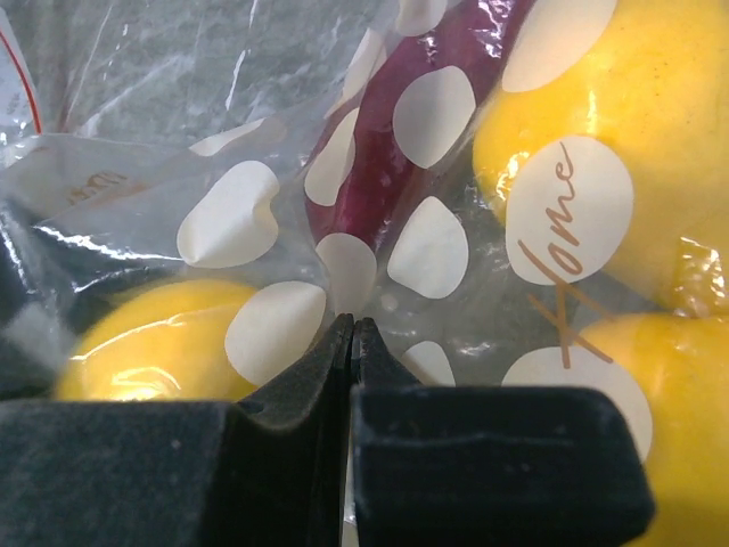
<question>Tell me which of the point at (129, 144) and the point at (387, 178) sits nearer to the lens.</question>
<answer>The point at (387, 178).</answer>
<question>Tell me which of the point at (393, 155) and the point at (175, 100) sits nearer to the lens.</question>
<answer>The point at (393, 155).</answer>
<question>Tell me which of the point at (18, 65) and the point at (268, 91) sits nearer to the lens.</question>
<answer>The point at (268, 91).</answer>
<question>Depth to the point at (400, 501), please. Measure in centimetres.</question>
<answer>Approx. 3.3 cm.</answer>
